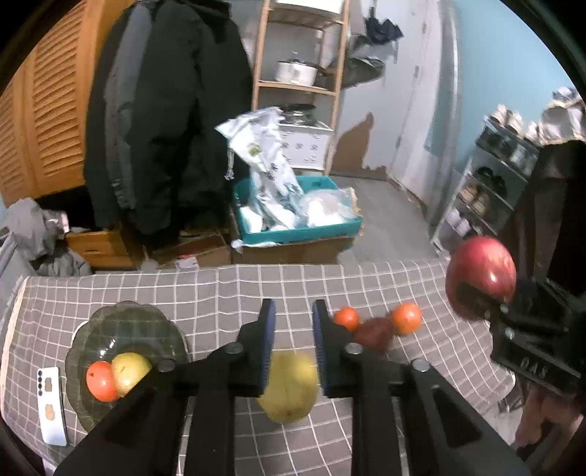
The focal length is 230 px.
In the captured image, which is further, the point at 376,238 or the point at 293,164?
the point at 376,238

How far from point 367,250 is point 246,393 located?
3.713 ft

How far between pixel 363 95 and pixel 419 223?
1032mm

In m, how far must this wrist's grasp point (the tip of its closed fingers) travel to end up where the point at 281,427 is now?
0.226

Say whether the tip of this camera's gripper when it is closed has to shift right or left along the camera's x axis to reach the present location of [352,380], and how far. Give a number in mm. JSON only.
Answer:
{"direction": "right", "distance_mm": 20}

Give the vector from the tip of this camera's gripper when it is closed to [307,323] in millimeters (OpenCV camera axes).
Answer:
(27, 95, 239)

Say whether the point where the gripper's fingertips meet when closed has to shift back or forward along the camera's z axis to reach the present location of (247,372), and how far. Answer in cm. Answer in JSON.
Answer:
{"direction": "back", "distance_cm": 6.4}

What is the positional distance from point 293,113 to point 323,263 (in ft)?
1.909

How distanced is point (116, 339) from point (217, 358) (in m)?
0.360

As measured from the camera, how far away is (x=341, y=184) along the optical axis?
166.3 centimetres

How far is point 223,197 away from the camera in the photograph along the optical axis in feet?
2.095

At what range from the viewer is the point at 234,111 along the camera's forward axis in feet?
1.767

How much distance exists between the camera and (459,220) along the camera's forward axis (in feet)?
3.329

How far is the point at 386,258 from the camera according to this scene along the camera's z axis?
109.0 centimetres

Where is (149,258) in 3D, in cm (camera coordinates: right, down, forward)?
(-62.4, 4.9, 84.5)

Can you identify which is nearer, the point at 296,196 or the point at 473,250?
the point at 473,250

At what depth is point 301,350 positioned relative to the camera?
328 mm

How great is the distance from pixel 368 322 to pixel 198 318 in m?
0.275

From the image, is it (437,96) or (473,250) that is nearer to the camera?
(473,250)

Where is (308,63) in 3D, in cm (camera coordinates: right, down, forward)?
(6.0, -65.8, 60.7)

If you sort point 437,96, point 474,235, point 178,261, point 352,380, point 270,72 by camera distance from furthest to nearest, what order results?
point 437,96 > point 474,235 > point 270,72 > point 178,261 > point 352,380

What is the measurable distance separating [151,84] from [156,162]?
0.658 feet

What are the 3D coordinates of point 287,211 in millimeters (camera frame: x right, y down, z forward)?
(-12, -103, 637)

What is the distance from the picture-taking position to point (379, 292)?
0.434m

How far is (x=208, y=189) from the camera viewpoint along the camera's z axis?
1.999 ft

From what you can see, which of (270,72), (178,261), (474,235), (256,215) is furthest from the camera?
(474,235)

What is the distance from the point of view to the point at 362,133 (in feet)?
5.088
